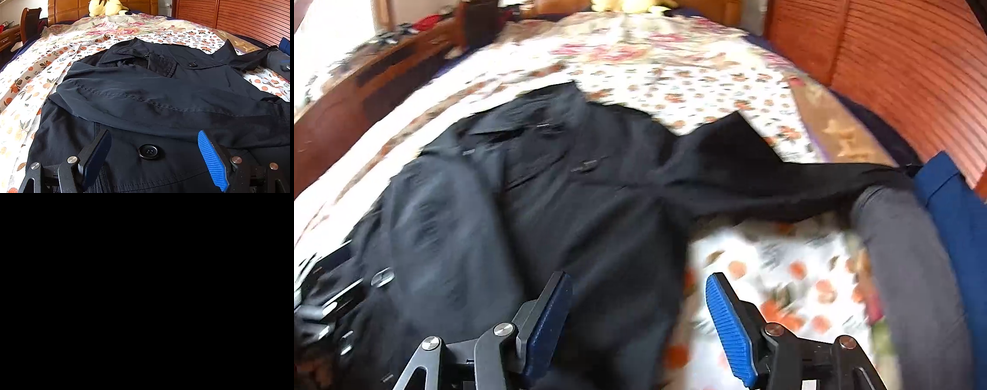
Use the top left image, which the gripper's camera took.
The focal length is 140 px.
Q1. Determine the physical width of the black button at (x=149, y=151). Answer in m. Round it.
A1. The black button at (x=149, y=151) is roughly 0.02m across.

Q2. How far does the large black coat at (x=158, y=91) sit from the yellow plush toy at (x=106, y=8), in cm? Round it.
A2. The yellow plush toy at (x=106, y=8) and the large black coat at (x=158, y=91) are 142cm apart.

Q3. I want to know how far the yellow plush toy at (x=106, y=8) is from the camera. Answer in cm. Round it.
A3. Seen from the camera, the yellow plush toy at (x=106, y=8) lies at a depth of 121cm.

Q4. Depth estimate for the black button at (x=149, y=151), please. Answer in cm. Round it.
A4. Looking through the camera, the black button at (x=149, y=151) is about 14cm away.

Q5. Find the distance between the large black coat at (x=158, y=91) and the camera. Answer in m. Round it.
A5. The distance between the lens and the large black coat at (x=158, y=91) is 0.25m.

